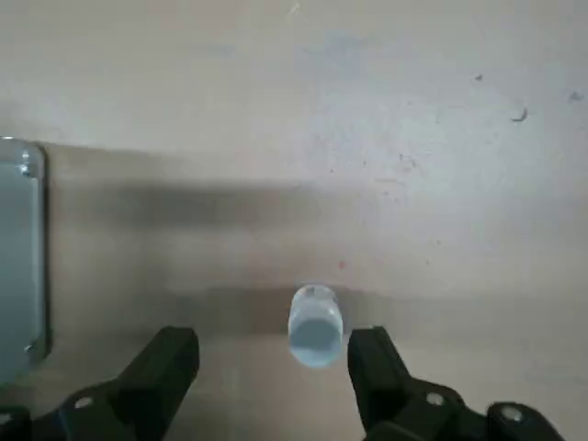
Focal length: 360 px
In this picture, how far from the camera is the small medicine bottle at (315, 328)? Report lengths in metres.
0.187 m.
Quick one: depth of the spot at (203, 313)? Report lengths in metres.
0.249 m.
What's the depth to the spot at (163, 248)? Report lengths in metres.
0.244 m.
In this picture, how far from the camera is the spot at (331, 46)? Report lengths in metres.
0.224 m.
